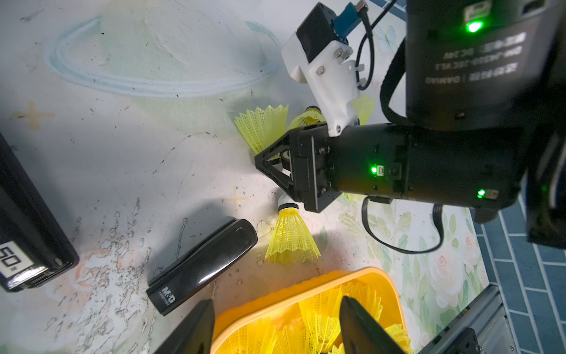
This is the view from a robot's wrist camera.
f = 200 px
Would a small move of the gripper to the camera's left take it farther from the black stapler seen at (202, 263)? no
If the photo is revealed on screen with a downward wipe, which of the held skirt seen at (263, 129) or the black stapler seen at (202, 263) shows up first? the held skirt
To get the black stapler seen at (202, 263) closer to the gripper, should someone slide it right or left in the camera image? right
